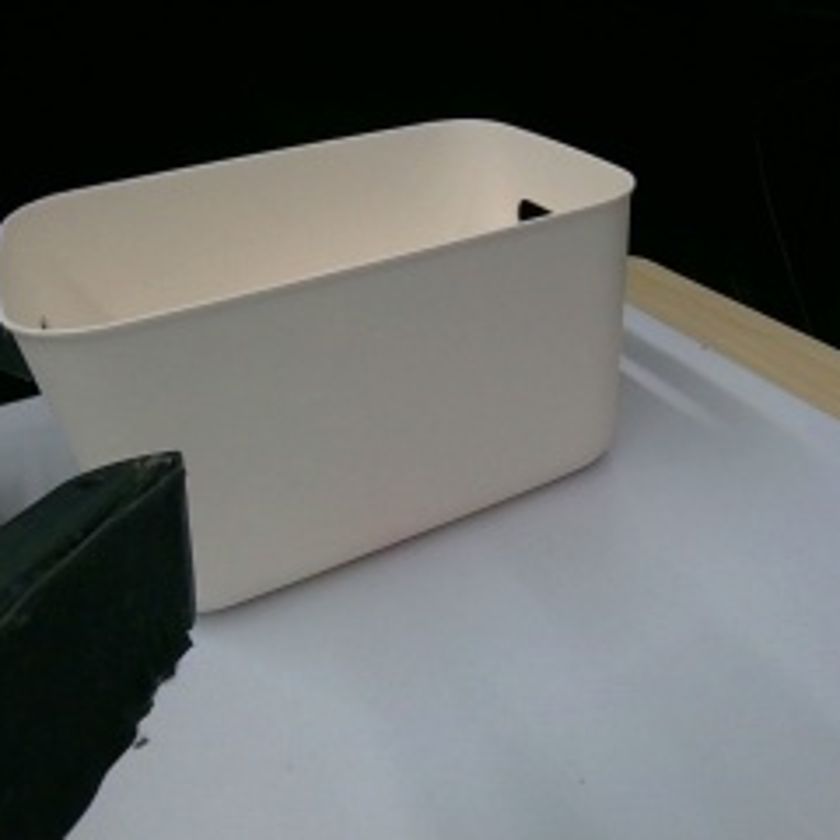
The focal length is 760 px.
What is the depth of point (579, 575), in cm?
33.8
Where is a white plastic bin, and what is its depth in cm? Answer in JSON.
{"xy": [299, 313], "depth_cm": 27.2}
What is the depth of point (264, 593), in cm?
33.5
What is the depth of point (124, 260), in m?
0.396
